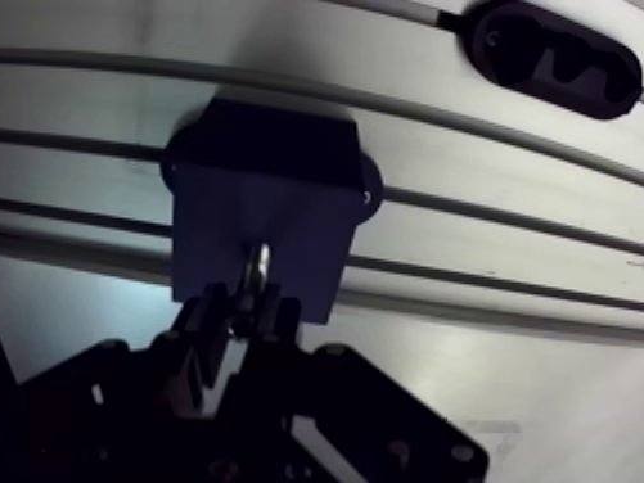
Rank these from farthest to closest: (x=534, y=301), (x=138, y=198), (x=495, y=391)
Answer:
(x=495, y=391) > (x=534, y=301) > (x=138, y=198)

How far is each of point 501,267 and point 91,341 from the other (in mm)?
289

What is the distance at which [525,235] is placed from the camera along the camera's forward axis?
286 mm

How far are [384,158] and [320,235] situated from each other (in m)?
0.08

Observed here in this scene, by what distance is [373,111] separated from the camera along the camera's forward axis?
0.24 meters

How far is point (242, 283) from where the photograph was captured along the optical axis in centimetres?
18.4

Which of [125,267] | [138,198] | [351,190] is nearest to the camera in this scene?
[351,190]

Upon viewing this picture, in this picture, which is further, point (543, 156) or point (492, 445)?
point (492, 445)

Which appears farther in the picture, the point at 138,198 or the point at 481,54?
the point at 138,198

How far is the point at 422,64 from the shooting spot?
0.743 feet

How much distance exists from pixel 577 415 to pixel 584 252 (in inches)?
7.62

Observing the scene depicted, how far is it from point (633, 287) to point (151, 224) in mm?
339

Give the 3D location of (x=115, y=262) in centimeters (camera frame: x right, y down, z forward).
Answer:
(-13.1, 1.3, 29.2)

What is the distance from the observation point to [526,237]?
28.6cm

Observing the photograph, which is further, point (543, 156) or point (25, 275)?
point (25, 275)

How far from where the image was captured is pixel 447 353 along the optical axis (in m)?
0.33

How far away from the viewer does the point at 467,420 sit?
1.270ft

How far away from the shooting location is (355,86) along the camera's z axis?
23.3cm

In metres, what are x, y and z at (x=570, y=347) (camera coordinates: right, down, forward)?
(0.187, 0.079, 0.332)

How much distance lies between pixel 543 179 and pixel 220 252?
0.605ft

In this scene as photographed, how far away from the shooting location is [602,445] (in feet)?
1.43

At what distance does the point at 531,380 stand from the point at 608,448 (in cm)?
20.9

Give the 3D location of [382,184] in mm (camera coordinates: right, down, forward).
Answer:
(32, -30, 259)
